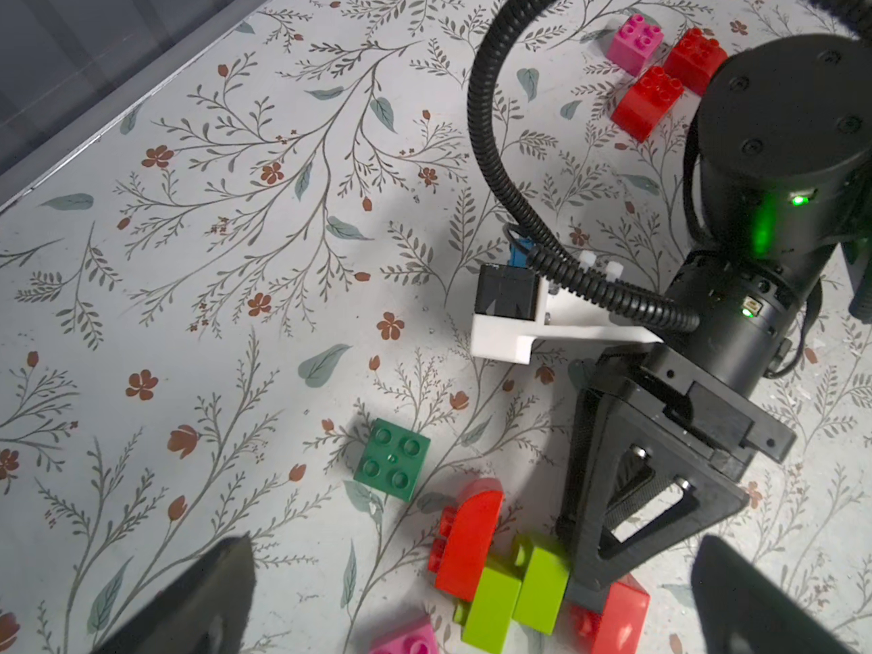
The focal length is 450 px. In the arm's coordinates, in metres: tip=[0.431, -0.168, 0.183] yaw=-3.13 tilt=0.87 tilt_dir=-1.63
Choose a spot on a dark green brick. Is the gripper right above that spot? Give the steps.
Dark green brick: pixel (389, 466)
Going straight down, the gripper lands at: (443, 524)
Gap right in the image ≈ -0.029 m
Gap up in the image ≈ 0.026 m
Image right, in the arm's axes = (cos(yaw), sin(yaw)) = (cos(-3.13), sin(-3.13)) = (-1.000, -0.012)
Image up, in the arm's axes = (-sin(yaw), cos(yaw)) = (0.012, -1.000)
Move = gap right * image right + gap up * image up = -0.029 * (-1.000, -0.012) + 0.026 * (0.012, -1.000) = (0.029, -0.026) m
Target = tip + move = (0.431, -0.168) + (0.029, -0.026) = (0.460, -0.194) m
Length of the move = sqrt(0.029^2 + (-0.026)^2) = 0.039 m
Lined up (within 0.02 m)? 0.039 >= 0.02, so no
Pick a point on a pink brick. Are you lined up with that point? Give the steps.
Pink brick: pixel (637, 41)
Going straight down, the gripper lands at: (443, 524)
Gap right in the image ≈ 0.149 m
Gap up in the image ≈ 0.327 m
Image right, in the arm's axes = (cos(yaw), sin(yaw)) = (cos(-3.13), sin(-3.13)) = (-1.000, -0.012)
Image up, in the arm's axes = (-sin(yaw), cos(yaw)) = (0.012, -1.000)
Move = gap right * image right + gap up * image up = 0.149 * (-1.000, -0.012) + 0.327 * (0.012, -1.000) = (-0.145, -0.329) m
Target = tip + move = (0.431, -0.168) + (-0.145, -0.329) = (0.286, -0.497) m
Length of the move = sqrt((-0.145)^2 + (-0.329)^2) = 0.360 m
Lined up (within 0.02 m)? 0.360 >= 0.02, so no
